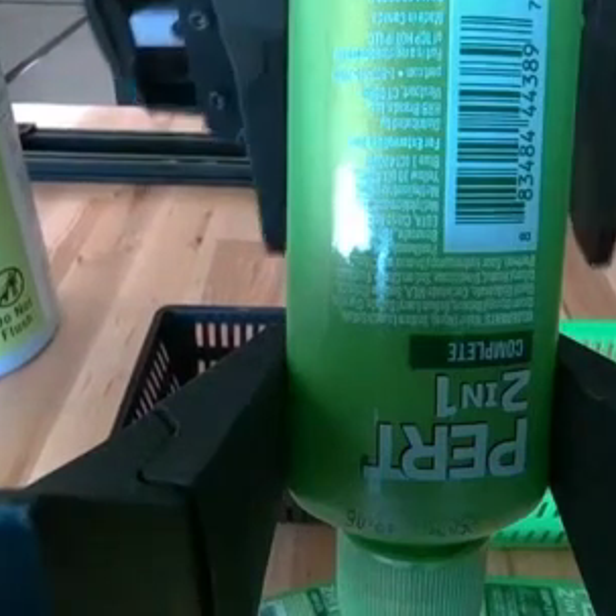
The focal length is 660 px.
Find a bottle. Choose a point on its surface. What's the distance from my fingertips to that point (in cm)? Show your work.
Where the fingertips would meet: at (413, 370), depth ~ 11.0 cm
Bottle: at (436, 3), depth ~ 7.4 cm
Ahead = object depth - fingertip depth = 7.4 - 11.0 = -3.6 cm
Right of the fingertips ~ -0.1 cm
Down from the fingertips ~ -4.7 cm
Total distance = sqrt(ahead**2 + right**2 + down**2) = sqrt((-3.6)**2 + (-0.1)**2 + (-4.7)**2) = 5.9 cm
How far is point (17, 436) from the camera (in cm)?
34.9
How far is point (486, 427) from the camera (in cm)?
8.4
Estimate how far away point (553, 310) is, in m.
0.09
